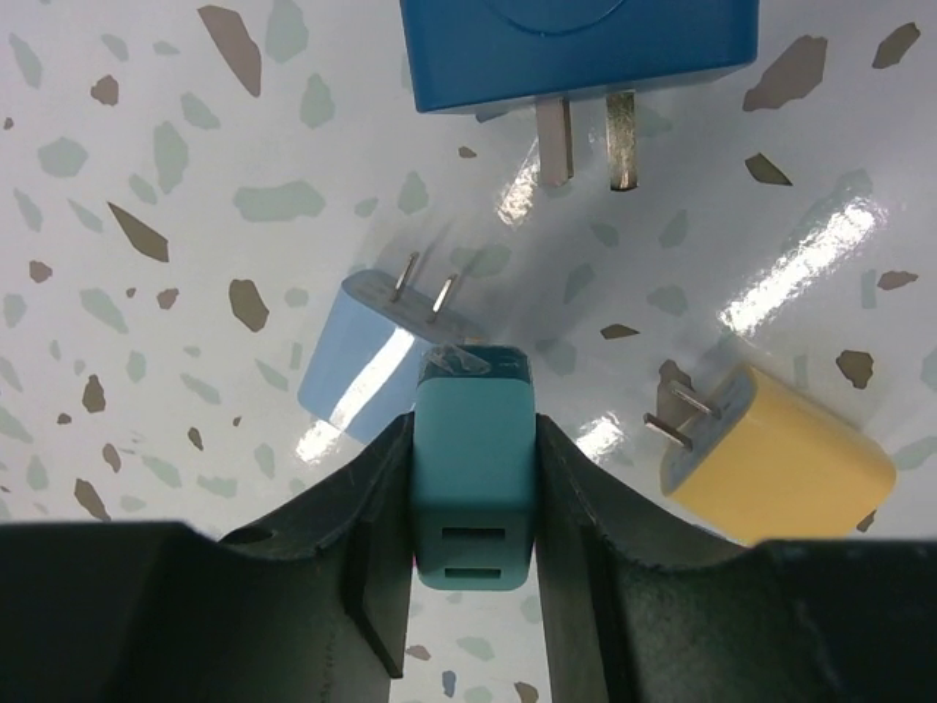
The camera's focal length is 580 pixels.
Input: Which side edge of the image, right or left, would the yellow plug at (763, 465) reach if pushed sideways along the longest route out?
Output: left
Input: Facing the lens head-on, would the yellow plug at (763, 465) be off to your left or right?
Output: left
